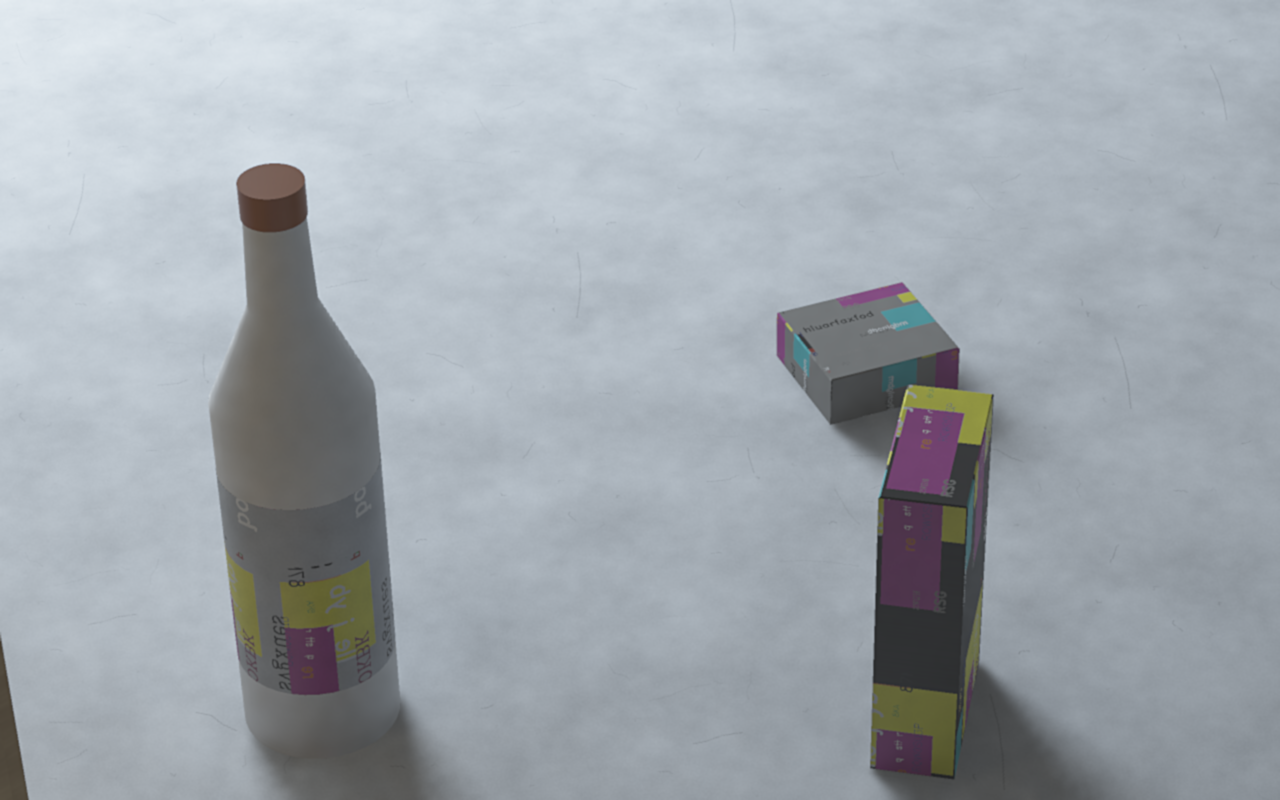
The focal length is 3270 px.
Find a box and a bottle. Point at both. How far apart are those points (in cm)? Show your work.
Box: pixel (930, 580), depth ≈ 147.9 cm
Bottle: pixel (301, 497), depth ≈ 147.5 cm
Difference in the image plane ≈ 28.6 cm
Depth difference = 147.9 − 147.5 = 0.4 cm
Total distance = √(difference in the image plane² + depth difference²) = √(28.6² + 0.4²) = 28.6 cm
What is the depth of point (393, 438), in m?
1.78
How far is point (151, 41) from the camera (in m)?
2.14
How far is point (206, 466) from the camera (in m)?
1.76
